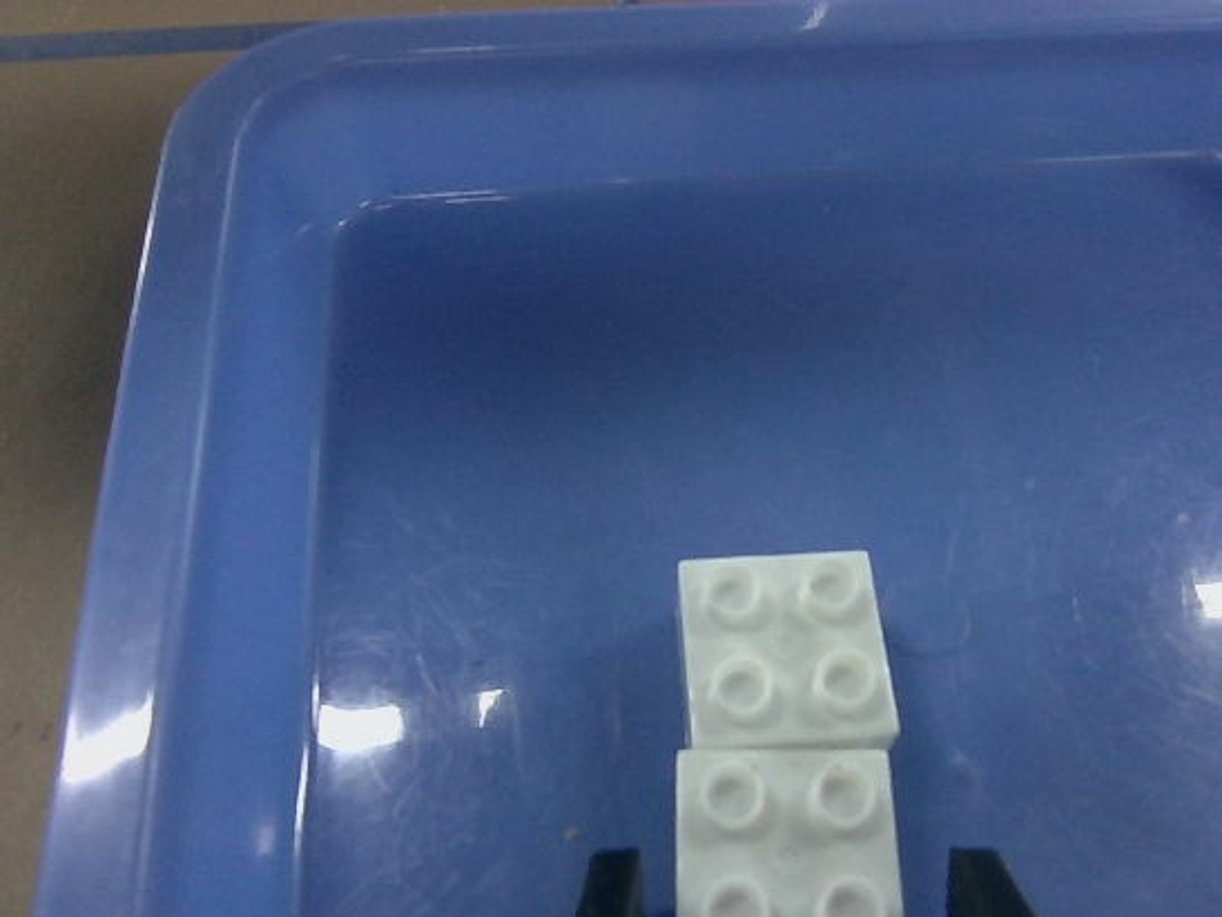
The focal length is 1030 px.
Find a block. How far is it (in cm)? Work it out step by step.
Location: (786, 853)
Edge pixels: (676, 871), (897, 871)
Apparent size = 897 - 676 = 221 px
Physical size ≈ 3.1 cm
Distance = focal length * physical size / apparent size = 1030 * 3.1 / 221 = 14.4 cm
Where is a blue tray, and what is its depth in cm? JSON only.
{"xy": [1029, 302], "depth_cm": 22.8}
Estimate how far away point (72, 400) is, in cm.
20.7
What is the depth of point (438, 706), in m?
0.176
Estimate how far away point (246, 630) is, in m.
0.173
